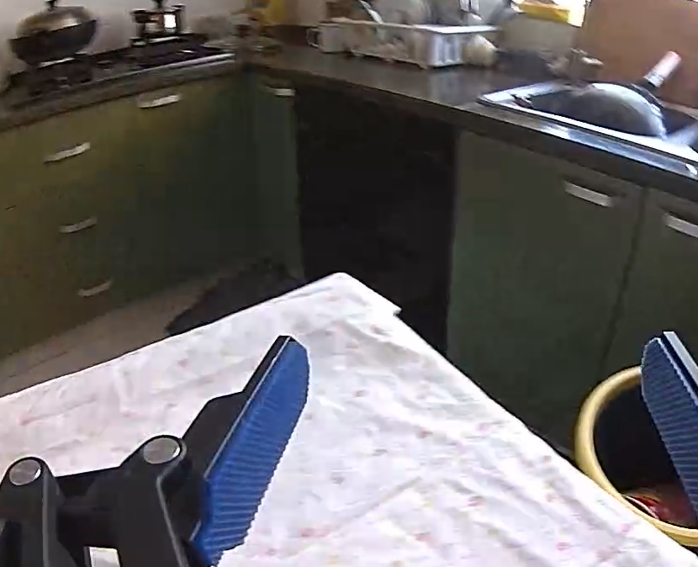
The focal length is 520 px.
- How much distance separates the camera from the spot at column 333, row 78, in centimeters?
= 124.2
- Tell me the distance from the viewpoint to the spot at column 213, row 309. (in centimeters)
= 176.2
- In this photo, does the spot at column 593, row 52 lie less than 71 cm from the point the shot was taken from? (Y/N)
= N.
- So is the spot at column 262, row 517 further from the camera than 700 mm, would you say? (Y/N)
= N.
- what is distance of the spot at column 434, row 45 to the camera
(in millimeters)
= 1243
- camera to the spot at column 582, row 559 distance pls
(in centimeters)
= 29.6
